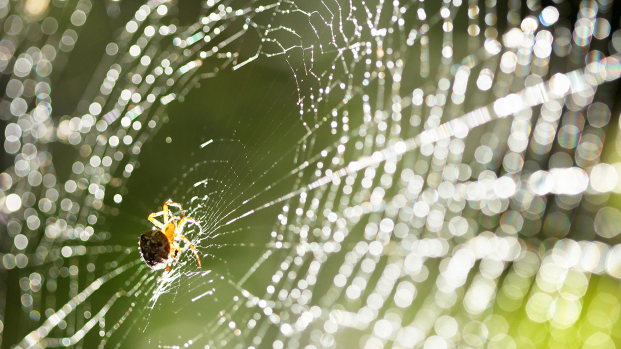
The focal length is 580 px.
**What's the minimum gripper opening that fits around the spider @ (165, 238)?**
1.0 cm

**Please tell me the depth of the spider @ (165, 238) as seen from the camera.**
9.9 cm

